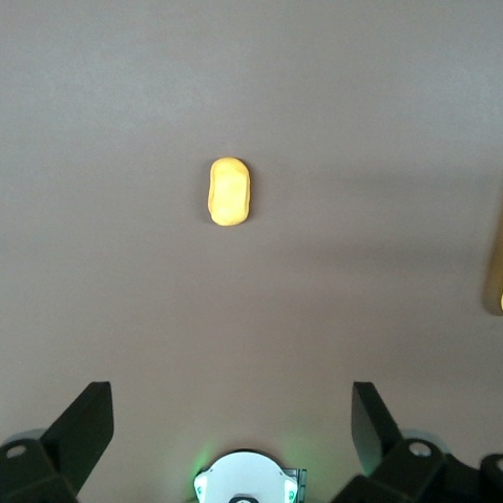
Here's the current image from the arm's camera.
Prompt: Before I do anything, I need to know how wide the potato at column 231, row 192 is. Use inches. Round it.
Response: About 2 inches across.

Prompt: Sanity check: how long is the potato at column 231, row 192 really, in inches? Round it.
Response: It's 4 inches long.

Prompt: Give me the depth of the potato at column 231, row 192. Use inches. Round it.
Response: 21 inches or so.

